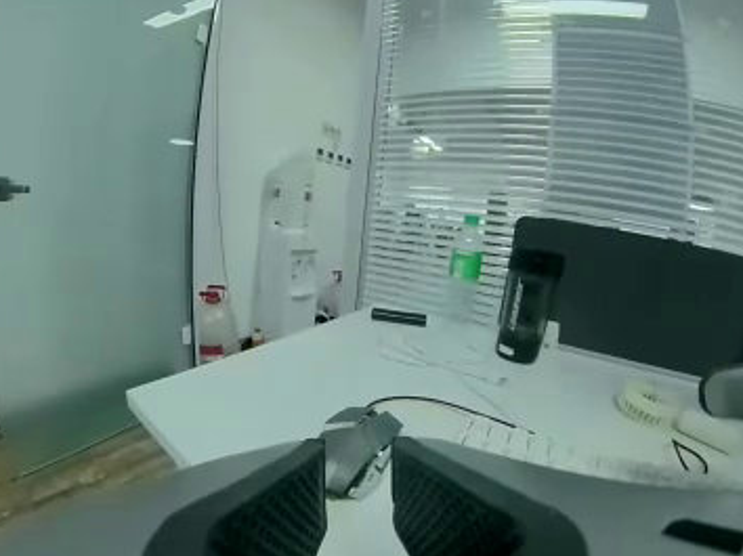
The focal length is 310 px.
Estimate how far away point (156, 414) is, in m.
0.285
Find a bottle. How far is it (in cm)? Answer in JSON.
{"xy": [469, 250], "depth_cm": 58.4}
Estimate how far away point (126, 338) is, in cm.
112.2
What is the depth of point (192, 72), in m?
1.132
